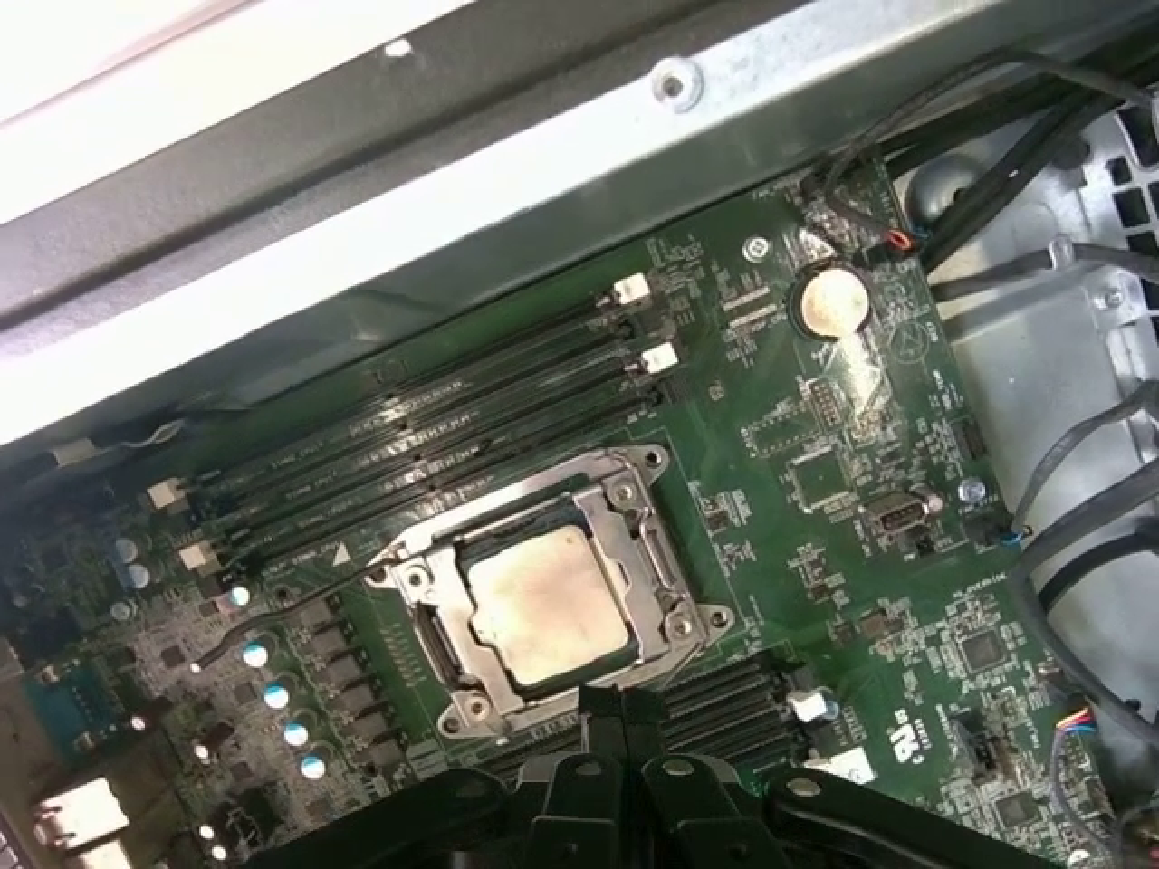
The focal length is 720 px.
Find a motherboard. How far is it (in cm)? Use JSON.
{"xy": [685, 469], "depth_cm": 22.5}
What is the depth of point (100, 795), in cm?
21.1
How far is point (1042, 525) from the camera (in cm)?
23.6
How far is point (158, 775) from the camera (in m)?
0.231
